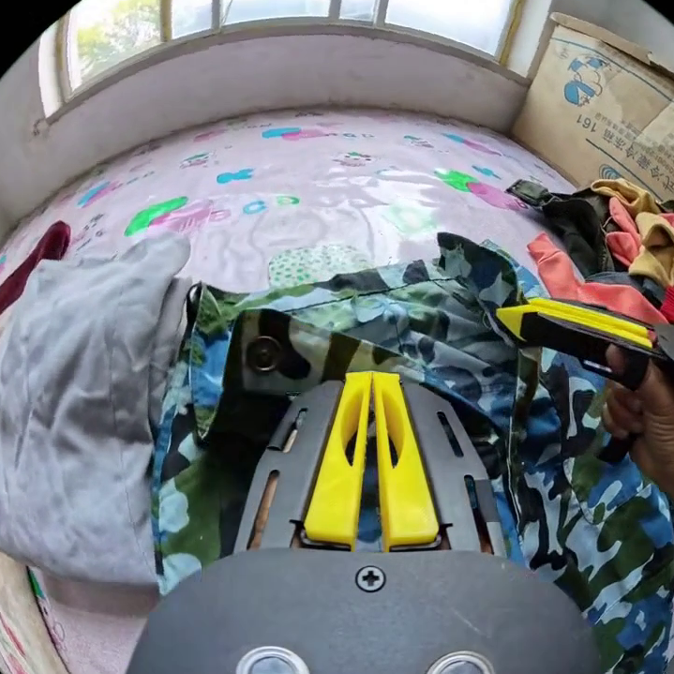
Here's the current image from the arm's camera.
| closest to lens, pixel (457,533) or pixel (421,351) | Pixel (457,533) |
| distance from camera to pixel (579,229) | 17.4 in |
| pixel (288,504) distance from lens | 2.5 in |
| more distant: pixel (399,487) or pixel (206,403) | Pixel (206,403) |
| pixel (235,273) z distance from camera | 14.2 in |
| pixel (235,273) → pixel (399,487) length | 14.3 in |
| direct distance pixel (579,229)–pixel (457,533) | 29.5 in |
